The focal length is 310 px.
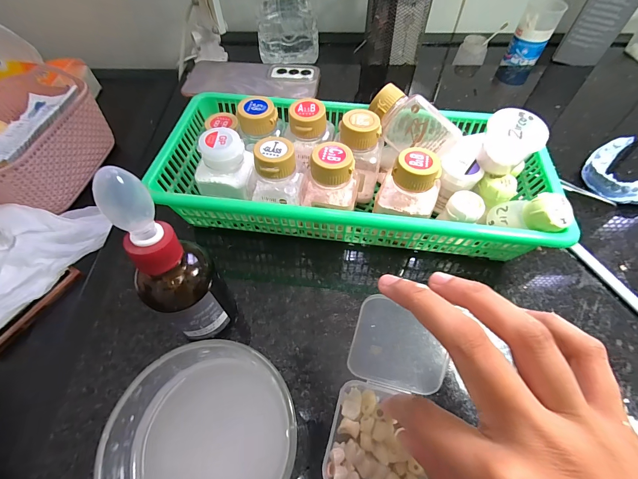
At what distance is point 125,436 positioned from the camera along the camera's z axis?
11.6 cm

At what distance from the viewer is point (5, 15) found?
0.494 metres

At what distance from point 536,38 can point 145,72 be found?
570 mm

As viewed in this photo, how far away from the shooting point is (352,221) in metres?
0.214

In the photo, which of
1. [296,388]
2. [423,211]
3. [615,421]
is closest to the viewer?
[615,421]

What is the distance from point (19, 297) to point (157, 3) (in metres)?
0.477

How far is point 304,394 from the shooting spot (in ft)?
0.659

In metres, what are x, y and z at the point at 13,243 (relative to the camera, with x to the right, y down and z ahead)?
(-0.291, 0.003, 0.298)

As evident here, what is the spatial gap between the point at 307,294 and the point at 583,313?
20.4cm

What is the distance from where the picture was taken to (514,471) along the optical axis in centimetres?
10.6

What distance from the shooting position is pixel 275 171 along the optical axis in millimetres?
215

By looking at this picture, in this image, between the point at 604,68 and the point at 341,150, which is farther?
the point at 604,68

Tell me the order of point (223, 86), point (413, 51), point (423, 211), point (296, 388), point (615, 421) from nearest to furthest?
point (615, 421), point (296, 388), point (423, 211), point (223, 86), point (413, 51)

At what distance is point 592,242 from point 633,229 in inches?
1.63

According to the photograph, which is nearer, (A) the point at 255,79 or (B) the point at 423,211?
(B) the point at 423,211

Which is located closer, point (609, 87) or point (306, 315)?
point (306, 315)

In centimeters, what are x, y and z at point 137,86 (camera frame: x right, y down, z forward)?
(-29.0, -24.6, 50.2)

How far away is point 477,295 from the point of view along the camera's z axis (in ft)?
0.455

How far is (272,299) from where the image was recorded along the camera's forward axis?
0.775ft

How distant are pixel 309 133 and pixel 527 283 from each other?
0.673ft

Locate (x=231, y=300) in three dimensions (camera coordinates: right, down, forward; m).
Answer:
(-0.066, 0.046, 0.237)

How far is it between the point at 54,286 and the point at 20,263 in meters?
0.035

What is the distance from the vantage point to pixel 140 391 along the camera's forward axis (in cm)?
11.9
